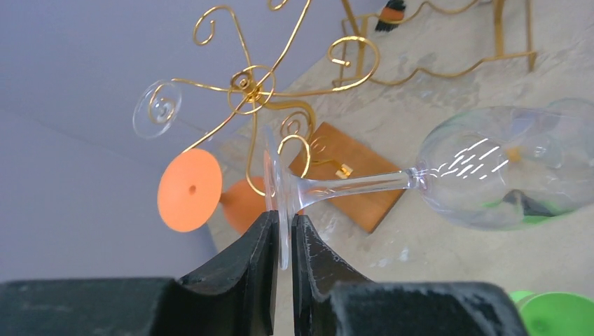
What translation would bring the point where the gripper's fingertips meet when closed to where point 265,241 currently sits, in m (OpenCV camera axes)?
(-0.004, 0.000, -0.047)

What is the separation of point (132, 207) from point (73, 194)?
0.350ft

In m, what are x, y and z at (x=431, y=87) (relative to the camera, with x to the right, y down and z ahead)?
(0.246, -0.154, 0.563)

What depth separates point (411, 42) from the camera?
2.003 ft

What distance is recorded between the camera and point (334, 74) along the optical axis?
26.40 inches

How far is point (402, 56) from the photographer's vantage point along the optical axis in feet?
2.002

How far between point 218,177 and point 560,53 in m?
0.576

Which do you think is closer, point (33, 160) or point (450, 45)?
point (33, 160)

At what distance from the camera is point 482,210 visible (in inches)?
5.96

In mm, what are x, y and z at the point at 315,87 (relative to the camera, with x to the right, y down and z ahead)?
(34, -186, 684)

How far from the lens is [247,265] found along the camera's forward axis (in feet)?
0.266

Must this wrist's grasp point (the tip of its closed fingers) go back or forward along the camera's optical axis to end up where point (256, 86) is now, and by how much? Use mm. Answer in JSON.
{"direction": "forward", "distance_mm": 158}

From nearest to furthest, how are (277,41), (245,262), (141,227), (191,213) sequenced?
1. (245,262)
2. (191,213)
3. (141,227)
4. (277,41)

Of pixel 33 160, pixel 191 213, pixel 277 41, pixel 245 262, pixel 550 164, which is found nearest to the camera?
pixel 245 262

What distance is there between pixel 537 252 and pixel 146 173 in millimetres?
743

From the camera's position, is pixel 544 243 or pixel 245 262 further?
pixel 544 243

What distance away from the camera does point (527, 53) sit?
502 mm

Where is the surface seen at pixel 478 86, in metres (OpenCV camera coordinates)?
(0.313, -0.145, 0.526)

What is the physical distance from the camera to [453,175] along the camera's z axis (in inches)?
5.90

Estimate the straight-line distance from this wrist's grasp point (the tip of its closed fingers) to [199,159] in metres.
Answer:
0.157

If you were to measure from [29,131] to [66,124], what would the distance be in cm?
5.8

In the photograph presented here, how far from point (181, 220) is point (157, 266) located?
0.334m

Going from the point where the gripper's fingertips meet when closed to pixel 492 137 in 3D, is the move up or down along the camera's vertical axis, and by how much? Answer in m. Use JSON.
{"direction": "up", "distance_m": 0.040}

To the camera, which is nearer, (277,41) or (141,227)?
(141,227)

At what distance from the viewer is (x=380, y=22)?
65.3cm

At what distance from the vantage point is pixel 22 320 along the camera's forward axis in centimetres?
3.0

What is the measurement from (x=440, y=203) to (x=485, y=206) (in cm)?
2.0
